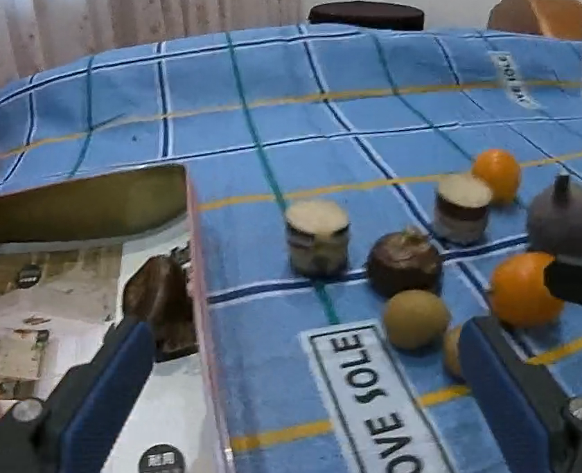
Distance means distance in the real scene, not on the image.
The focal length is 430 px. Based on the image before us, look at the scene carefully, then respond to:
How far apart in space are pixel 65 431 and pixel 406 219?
222 mm

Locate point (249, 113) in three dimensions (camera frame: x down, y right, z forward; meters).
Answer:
(-0.114, -0.040, 0.383)

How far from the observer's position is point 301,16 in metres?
2.332

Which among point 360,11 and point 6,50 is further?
point 360,11

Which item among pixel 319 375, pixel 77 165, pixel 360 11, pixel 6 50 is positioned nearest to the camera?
pixel 319 375

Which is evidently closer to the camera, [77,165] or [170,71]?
[77,165]

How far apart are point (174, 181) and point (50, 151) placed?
0.213 meters

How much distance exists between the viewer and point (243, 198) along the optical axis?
0.275m

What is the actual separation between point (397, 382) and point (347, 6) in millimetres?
2307

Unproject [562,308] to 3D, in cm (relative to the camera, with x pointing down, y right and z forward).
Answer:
(3.7, 12.9, 17.0)

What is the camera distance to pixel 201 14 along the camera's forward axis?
154.0 centimetres

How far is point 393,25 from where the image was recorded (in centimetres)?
184.3

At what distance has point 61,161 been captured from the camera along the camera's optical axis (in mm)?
336

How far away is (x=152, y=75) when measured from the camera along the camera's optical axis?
0.396 meters

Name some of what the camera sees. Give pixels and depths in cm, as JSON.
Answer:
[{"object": "pink tin box", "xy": [183, 449], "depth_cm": 14.4}, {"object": "dark brown fruit", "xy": [164, 295], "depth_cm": 16.6}]

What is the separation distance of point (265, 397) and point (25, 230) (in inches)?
7.11

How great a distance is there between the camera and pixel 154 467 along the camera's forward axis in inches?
5.40

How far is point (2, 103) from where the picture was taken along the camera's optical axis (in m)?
0.385
